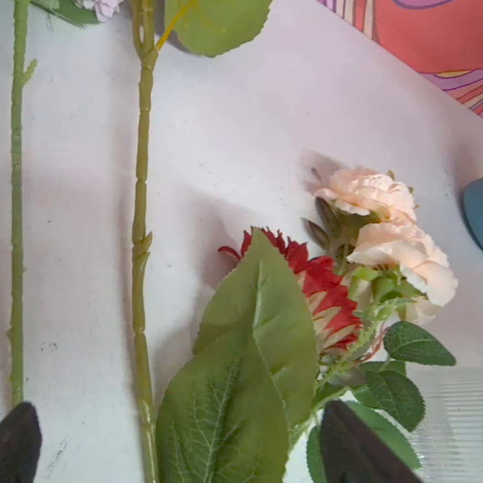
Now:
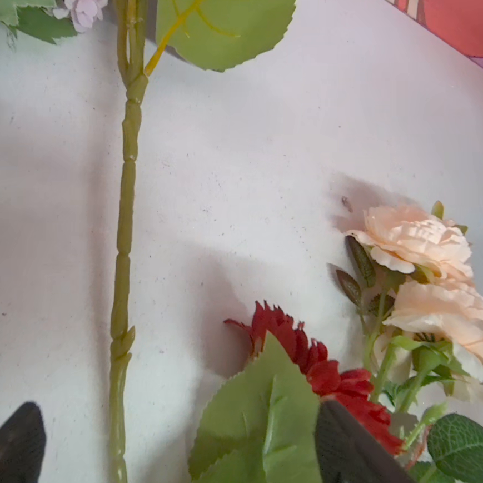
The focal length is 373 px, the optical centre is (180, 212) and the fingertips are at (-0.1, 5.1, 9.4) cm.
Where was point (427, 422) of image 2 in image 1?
[383, 328]
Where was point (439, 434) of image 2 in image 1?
[393, 335]
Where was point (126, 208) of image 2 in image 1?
[143, 147]
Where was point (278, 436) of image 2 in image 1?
[264, 312]
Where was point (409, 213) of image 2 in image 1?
[364, 171]
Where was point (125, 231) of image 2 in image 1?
[143, 164]
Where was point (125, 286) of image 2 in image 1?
[143, 207]
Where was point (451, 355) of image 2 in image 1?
[400, 277]
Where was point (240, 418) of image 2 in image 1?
[234, 307]
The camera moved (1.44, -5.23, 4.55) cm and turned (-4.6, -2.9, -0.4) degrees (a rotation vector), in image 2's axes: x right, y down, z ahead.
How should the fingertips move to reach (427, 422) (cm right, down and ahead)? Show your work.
Match in image 1: (383, 328)
Lens distortion: small
Without the rotation = (383, 328) rotated by (4.6, 2.9, 0.4) degrees = (403, 300)
Disparity in y = 300 - 422 = -122 px
Pixels from centre = 300 - 212 = 88 px
Depth = (focal length * move down - pixels from centre * move ahead) / disparity = (373 * (-5.23) - 88 * 4.55) / (-122) = (-1950.79 - 400.4) / (-122) = -2351.19 / (-122) = 19.3 cm
Right of the camera: about 12.8 cm
Down from the camera: about 10.2 cm
Offset = (right, down, depth) - fingertips = (12.8, 10.2, 19.3) - (-0.1, 5.1, 9.4) = (12.9, 5.1, 9.9) cm
Would closing now pinch that exact spot? no
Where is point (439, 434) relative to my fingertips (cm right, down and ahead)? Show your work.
Match in image 1: (393, 335)
Lens distortion: small
Without the rotation = (393, 335) rotated by (4.6, 2.9, 0.4) degrees = (413, 307)
Disparity in y = 307 - 434 = -127 px
Pixels from centre = 307 - 212 = 95 px
Depth = (focal length * move down - pixels from centre * move ahead) / disparity = (373 * (-5.23) - 95 * 4.55) / (-127) = (-1950.79 - 432.25) / (-127) = -2383.04 / (-127) = 18.8 cm
Right of the camera: about 13.1 cm
Down from the camera: about 10.5 cm
Offset = (right, down, depth) - fingertips = (13.1, 10.5, 18.8) - (-0.1, 5.1, 9.4) = (13.2, 5.4, 9.4) cm
Would closing now pinch that exact spot? no
